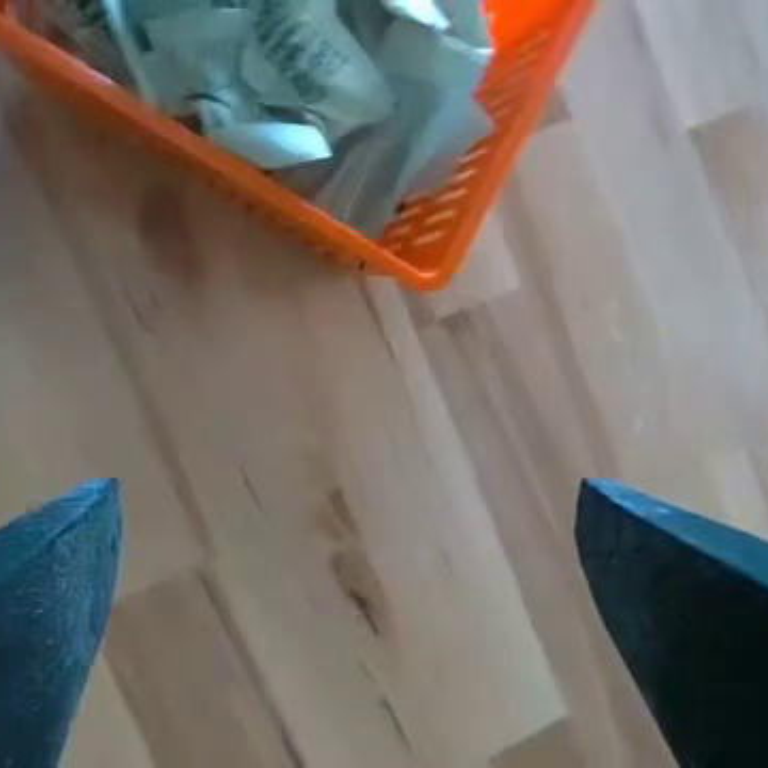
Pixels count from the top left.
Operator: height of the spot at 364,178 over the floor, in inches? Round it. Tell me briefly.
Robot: Measured up from the floor, the spot at 364,178 is at 2in.
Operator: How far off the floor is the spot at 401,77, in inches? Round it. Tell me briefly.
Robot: Relative to the floor, the height of the spot at 401,77 is 2in.
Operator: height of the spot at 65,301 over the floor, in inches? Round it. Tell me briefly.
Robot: Measured up from the floor, the spot at 65,301 is at 0in.
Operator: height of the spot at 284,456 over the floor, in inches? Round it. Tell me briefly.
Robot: The spot at 284,456 is 0in above the floor.
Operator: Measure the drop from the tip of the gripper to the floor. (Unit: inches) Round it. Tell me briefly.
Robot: The fingertips are 5in off the floor.
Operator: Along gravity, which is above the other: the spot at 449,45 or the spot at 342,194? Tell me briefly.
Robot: Of the spot at 449,45 and the spot at 342,194, the spot at 449,45 is higher.
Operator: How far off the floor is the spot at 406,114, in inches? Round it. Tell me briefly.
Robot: Measured up from the floor, the spot at 406,114 is at 2in.
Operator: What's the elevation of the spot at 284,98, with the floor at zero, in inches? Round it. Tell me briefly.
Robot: Measured up from the floor, the spot at 284,98 is at 2in.
